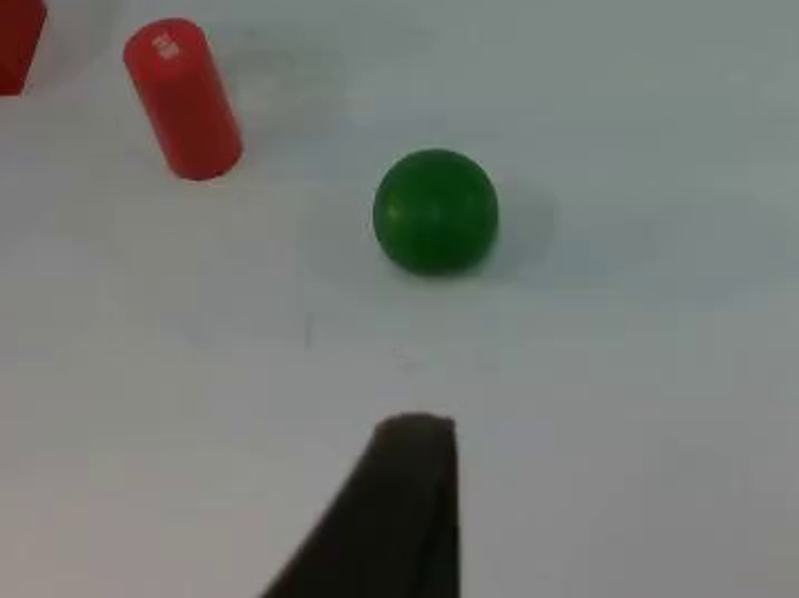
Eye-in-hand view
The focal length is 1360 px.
Quick check: width of the red cylinder? Answer in inches.
1 inch
Could you tell me whether the green ball would fit into a gap 0.88 inches wide?
Options: No | Yes
No
For this image, determine the depth of the red cylinder.
Options: 6 inches | 19 inches | 11 inches | 33 inches
19 inches
